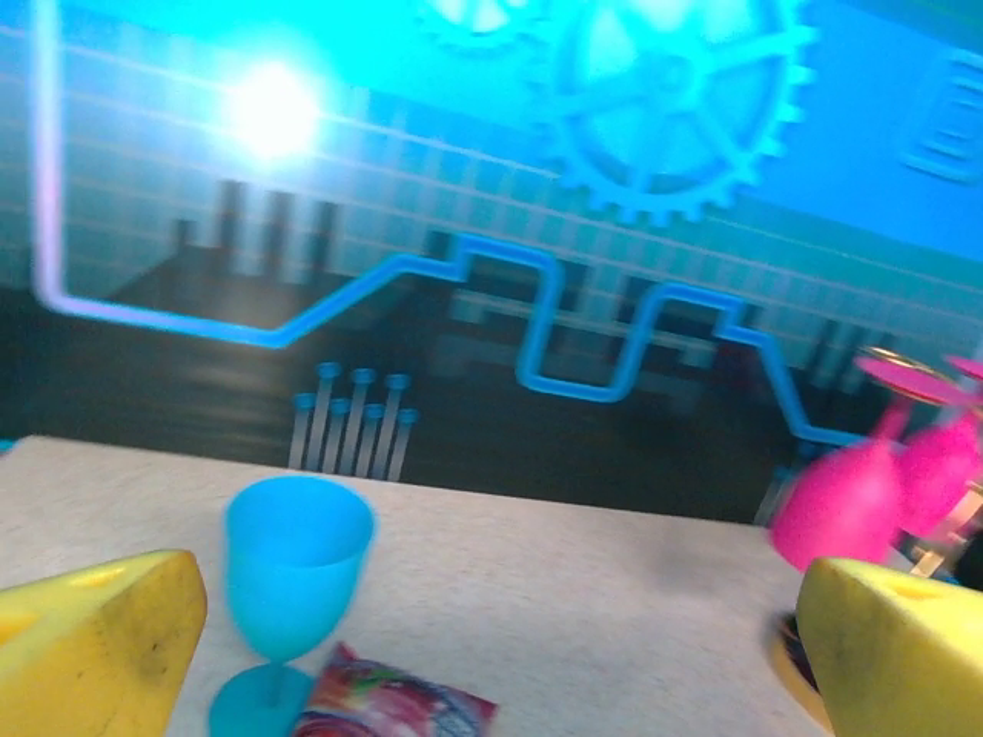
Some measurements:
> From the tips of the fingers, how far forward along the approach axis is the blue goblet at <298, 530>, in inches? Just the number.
8.3
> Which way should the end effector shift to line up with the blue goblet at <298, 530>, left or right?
left
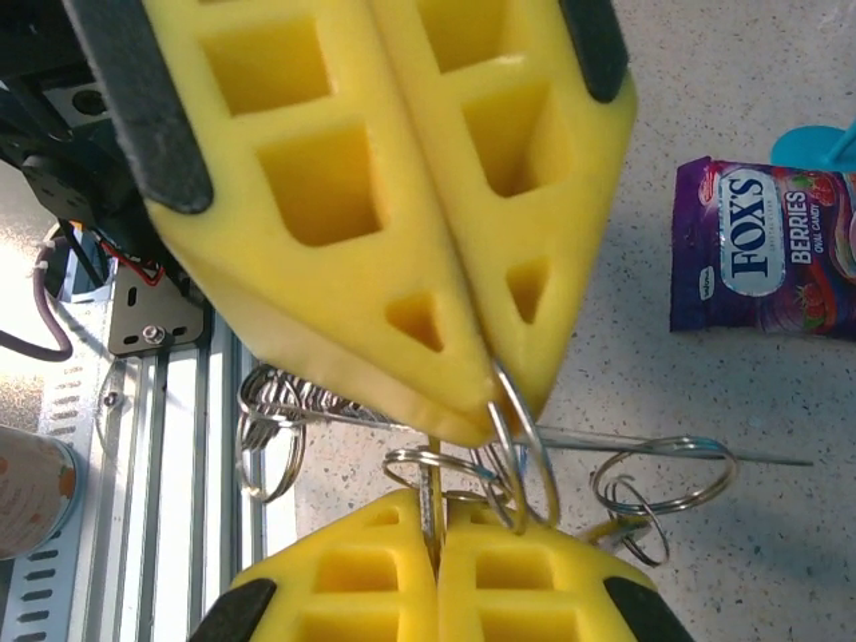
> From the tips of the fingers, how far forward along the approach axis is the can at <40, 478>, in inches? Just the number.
6.2
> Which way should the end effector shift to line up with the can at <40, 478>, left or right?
left
